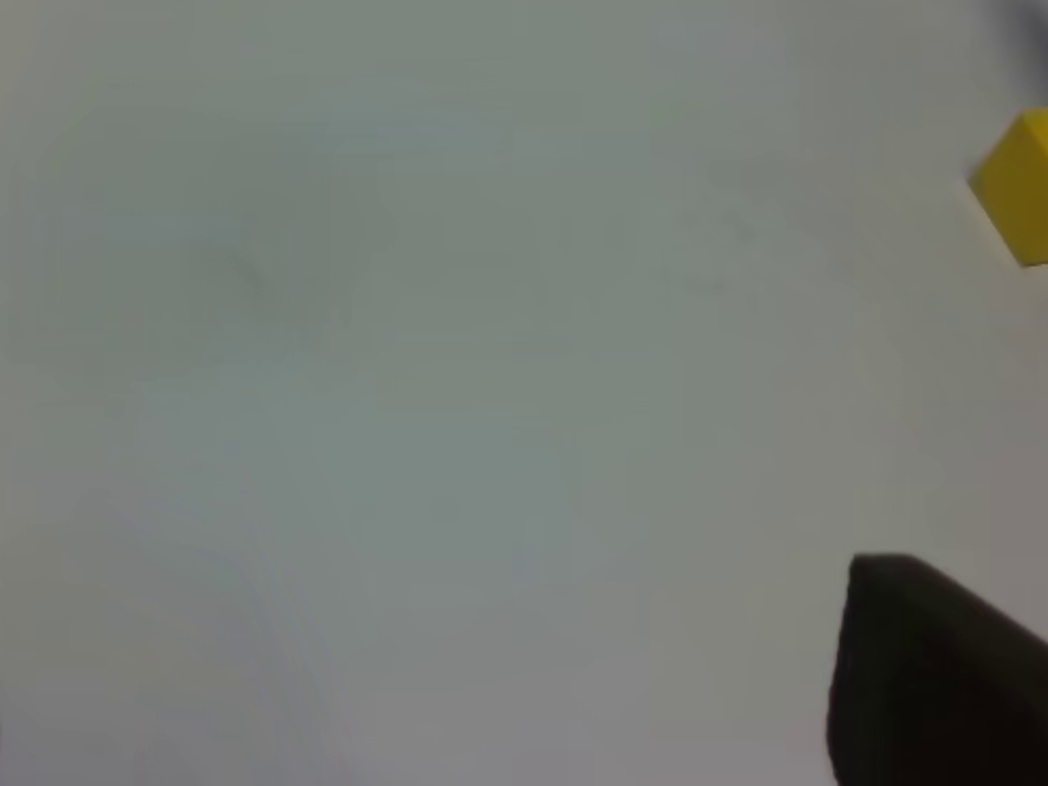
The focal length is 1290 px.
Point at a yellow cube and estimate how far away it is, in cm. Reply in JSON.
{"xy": [1027, 188], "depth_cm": 43.0}
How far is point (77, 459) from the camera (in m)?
0.366
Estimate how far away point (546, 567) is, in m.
0.363
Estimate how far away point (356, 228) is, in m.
0.421
